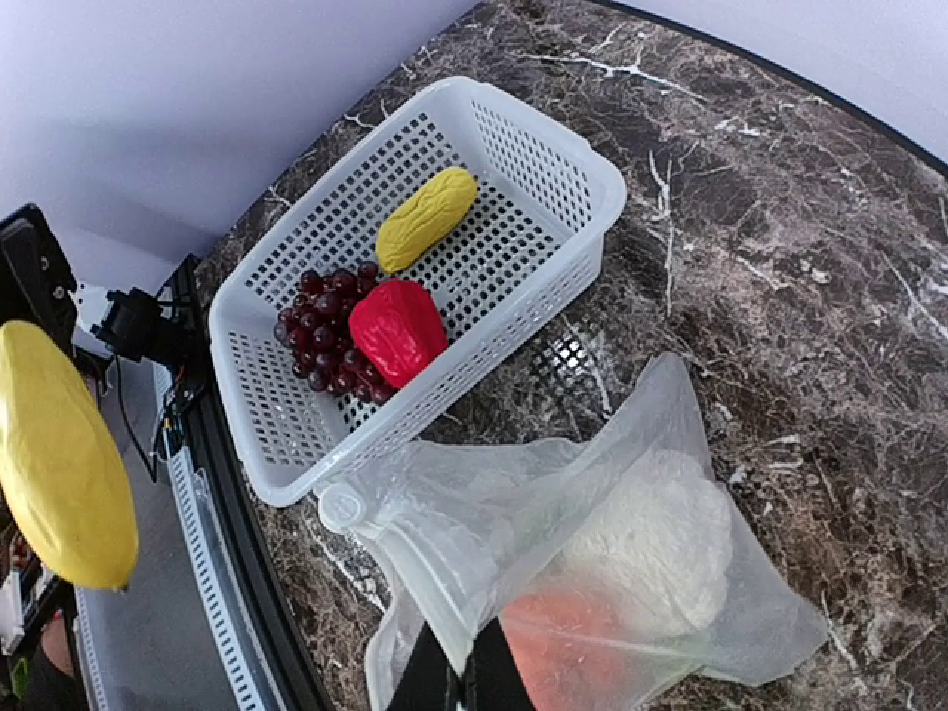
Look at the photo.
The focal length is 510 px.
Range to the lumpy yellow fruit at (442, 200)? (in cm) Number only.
45.0

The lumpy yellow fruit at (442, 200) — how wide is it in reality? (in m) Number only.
0.049

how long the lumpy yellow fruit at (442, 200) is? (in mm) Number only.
118

